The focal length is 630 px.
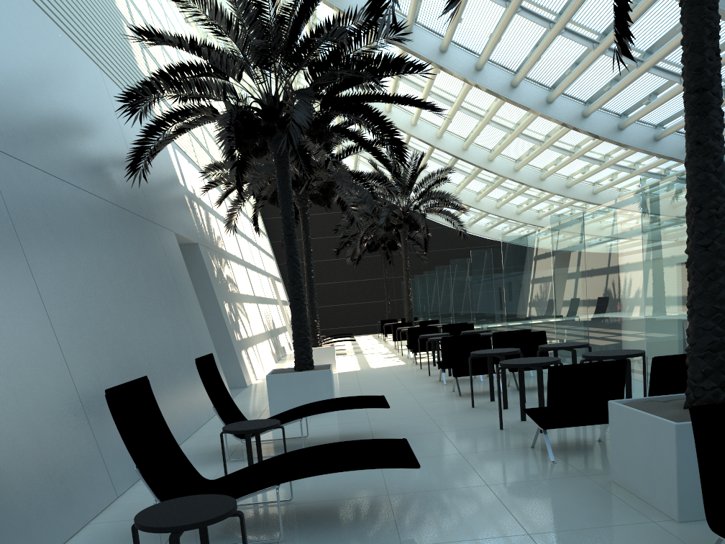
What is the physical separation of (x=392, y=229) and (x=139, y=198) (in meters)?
14.6

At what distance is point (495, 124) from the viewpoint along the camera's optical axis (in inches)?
769

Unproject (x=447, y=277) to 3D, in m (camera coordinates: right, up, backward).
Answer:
(2.78, -0.20, -20.96)

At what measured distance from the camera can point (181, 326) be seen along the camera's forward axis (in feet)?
32.7

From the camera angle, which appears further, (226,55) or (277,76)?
(226,55)

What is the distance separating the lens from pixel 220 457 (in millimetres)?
6843

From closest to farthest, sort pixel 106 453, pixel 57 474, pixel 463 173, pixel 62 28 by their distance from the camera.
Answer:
pixel 57 474 → pixel 106 453 → pixel 62 28 → pixel 463 173

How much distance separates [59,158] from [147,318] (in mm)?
2180

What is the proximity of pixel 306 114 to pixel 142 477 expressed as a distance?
5652 millimetres

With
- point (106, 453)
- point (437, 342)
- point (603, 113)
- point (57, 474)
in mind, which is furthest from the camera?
point (603, 113)

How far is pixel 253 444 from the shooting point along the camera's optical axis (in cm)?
741

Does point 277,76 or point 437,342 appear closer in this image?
point 277,76

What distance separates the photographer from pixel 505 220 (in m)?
30.7

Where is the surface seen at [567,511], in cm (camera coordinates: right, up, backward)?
(143, -165, -416)

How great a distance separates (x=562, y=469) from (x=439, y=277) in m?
15.9

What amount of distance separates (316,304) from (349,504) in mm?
11209

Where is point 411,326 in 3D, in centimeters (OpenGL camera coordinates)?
(168, -187, -2170)

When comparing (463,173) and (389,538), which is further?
(463,173)

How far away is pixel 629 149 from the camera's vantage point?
16.6m

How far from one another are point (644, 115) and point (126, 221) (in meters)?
11.9

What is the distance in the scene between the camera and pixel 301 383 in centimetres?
938

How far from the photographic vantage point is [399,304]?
34770 mm

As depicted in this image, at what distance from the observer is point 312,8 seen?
10.5m
